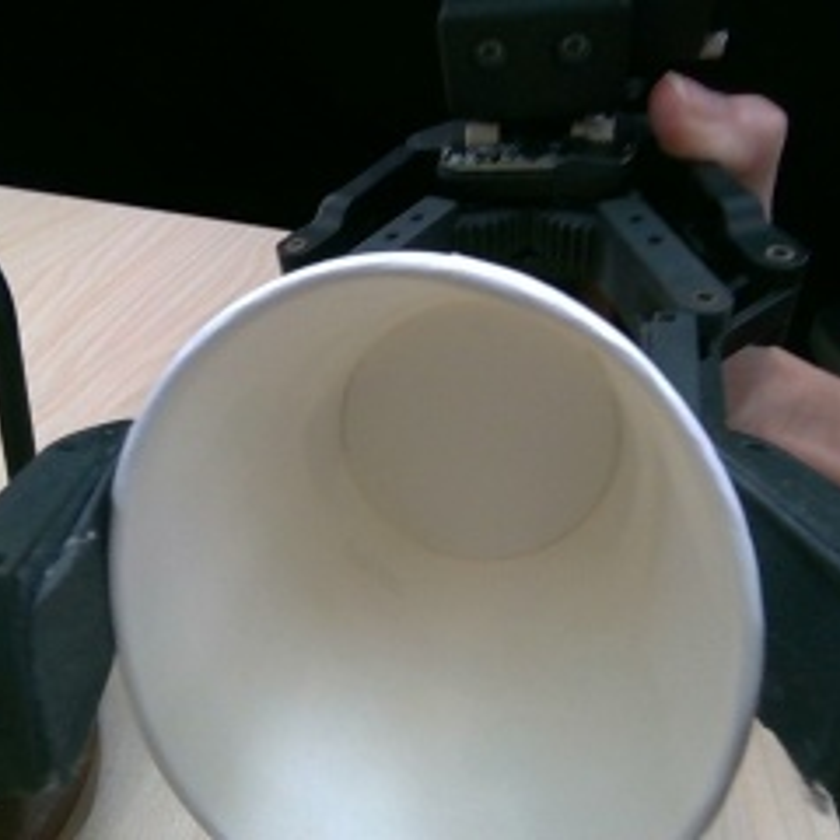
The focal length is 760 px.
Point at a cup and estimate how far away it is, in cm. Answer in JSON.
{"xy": [435, 572], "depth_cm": 12.1}
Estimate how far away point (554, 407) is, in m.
0.107
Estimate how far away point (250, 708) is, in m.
0.088
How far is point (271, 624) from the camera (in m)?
0.096
